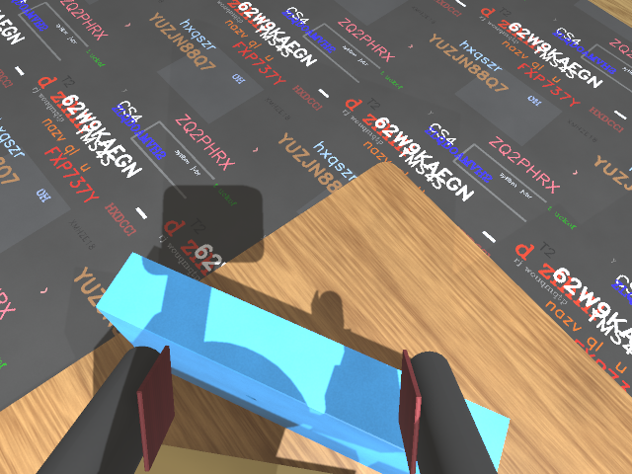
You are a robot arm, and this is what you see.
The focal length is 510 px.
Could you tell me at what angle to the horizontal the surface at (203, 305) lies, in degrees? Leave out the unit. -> 0
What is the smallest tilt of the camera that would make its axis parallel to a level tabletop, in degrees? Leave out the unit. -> 62
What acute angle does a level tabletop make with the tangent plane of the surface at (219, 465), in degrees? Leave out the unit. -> 40
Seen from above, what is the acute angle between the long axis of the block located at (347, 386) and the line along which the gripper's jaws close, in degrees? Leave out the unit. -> 22
